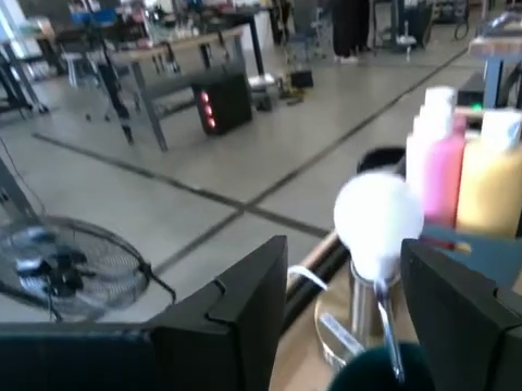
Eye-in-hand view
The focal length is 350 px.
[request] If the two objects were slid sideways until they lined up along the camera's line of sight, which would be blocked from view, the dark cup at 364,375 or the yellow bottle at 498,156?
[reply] The yellow bottle
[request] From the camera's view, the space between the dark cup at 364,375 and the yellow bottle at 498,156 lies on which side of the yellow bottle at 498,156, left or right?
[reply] Left
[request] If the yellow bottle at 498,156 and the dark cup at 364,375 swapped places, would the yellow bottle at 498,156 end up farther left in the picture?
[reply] Yes
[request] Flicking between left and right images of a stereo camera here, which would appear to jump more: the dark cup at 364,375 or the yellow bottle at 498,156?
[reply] The dark cup
